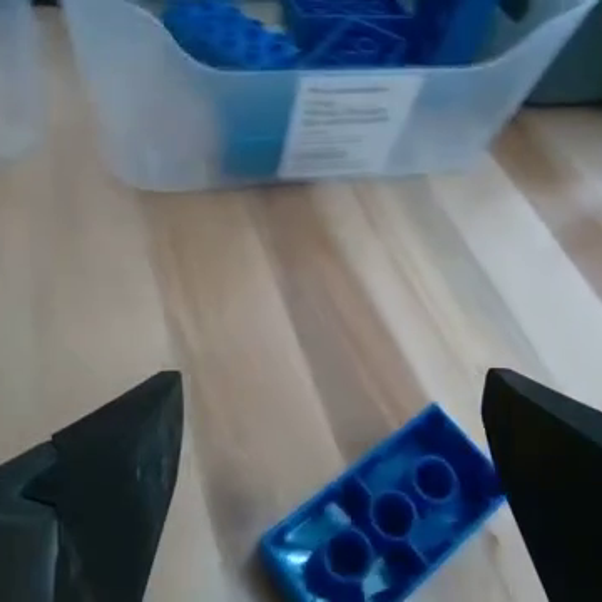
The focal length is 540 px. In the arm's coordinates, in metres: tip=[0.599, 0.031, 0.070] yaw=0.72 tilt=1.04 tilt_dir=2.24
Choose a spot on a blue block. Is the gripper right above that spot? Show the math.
Blue block: pixel (358, 44)
Spot straight below the gripper: (295, 504)
Gap right in the image ≈ 0.032 m
Gap up in the image ≈ 0.218 m
Image right, in the arm's axes = (cos(yaw), sin(yaw)) = (cos(0.72), sin(0.72)) = (0.752, 0.659)
Image up, in the arm's axes = (-sin(yaw), cos(yaw)) = (-0.659, 0.752)
Move = gap right × image right + gap up × image up = 0.032 × (0.752, 0.659) + 0.218 × (-0.659, 0.752) = (-0.120, 0.185) m
New position = tip + move = (0.599, 0.031) + (-0.120, 0.185) = (0.479, 0.216) m
Distance to move = √((-0.120)² + 0.185²) = 0.221 m
Lined up (within 0.02 m)? 0.221 ≥ 0.02, so no
